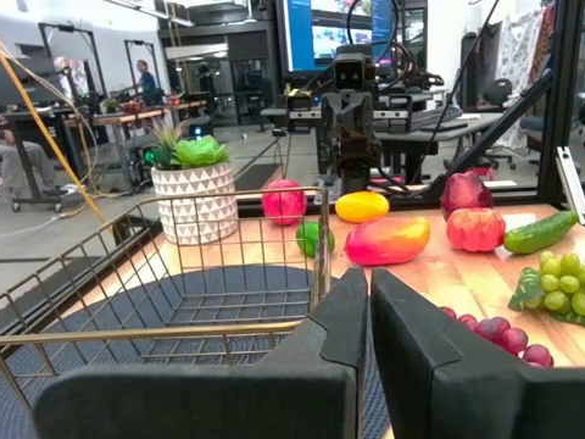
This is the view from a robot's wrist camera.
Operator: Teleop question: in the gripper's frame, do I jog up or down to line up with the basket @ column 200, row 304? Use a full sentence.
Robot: In gripper coordinates, pointing straight at the basket @ column 200, row 304 requires the gripper to move down.
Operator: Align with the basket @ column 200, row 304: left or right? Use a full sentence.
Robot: To grasp the basket @ column 200, row 304, the jaws have to slide left.
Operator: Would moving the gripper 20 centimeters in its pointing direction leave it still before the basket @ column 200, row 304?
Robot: yes
